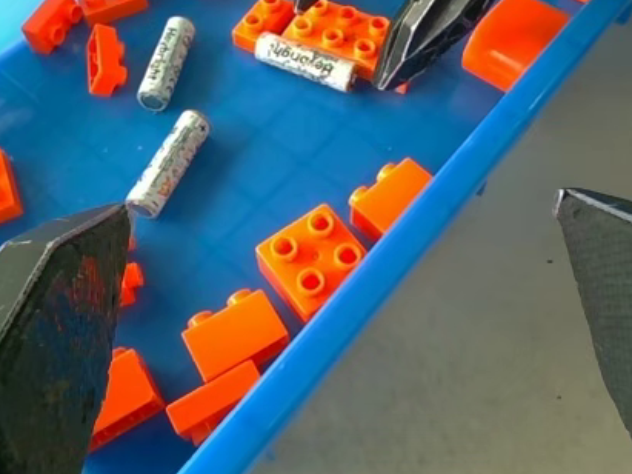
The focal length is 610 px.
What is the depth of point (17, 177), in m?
0.239
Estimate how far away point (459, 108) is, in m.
0.237
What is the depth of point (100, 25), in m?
0.254
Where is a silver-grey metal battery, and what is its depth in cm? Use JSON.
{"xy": [299, 59], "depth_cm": 24.2}
